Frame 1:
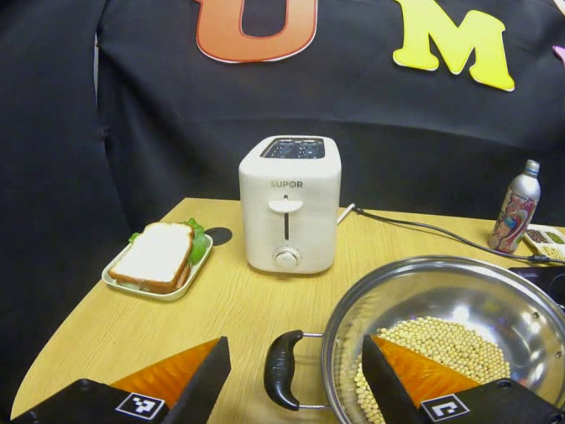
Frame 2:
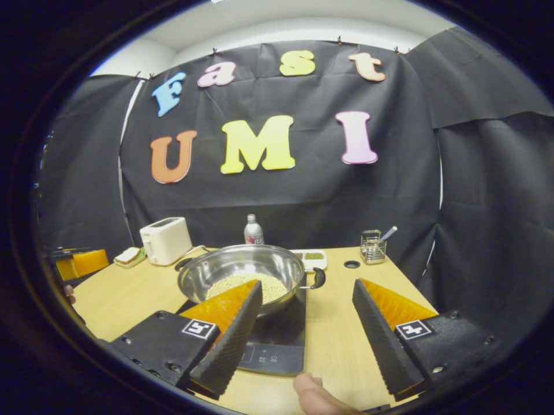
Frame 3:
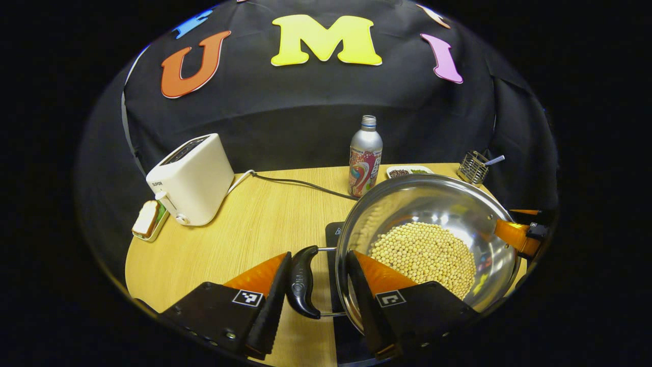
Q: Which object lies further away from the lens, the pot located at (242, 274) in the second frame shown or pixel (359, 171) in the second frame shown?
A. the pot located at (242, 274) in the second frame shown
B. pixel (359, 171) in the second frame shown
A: B
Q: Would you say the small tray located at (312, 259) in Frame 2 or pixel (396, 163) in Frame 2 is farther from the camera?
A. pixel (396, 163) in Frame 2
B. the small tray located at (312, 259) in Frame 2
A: A
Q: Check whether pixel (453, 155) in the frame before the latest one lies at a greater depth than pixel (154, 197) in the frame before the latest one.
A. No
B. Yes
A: A
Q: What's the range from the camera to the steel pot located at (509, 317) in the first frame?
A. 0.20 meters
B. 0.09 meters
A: A
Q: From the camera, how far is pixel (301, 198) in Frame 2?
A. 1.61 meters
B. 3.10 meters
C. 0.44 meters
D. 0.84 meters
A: D
